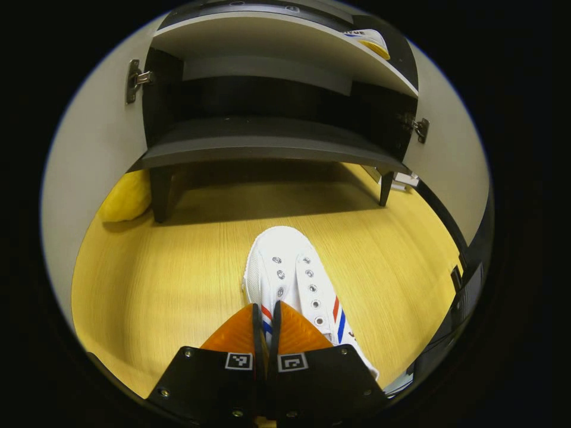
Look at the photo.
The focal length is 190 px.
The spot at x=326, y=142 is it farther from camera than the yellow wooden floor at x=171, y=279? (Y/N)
Y

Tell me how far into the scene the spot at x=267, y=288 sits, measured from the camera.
0.138m

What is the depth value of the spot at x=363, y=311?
0.196m

